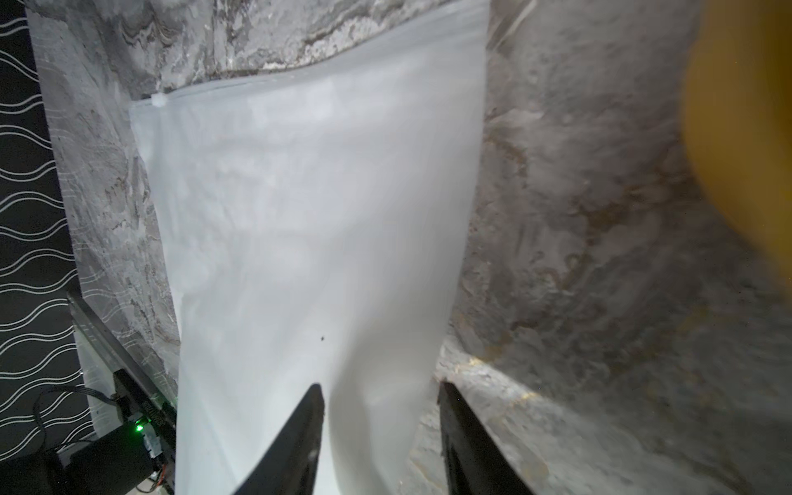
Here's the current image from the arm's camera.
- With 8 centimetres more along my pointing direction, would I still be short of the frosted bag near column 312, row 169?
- no
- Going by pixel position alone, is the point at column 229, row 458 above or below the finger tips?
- below
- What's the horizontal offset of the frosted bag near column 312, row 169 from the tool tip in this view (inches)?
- left by 1.3 inches
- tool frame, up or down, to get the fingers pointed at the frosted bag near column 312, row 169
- up
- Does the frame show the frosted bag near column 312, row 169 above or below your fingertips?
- above
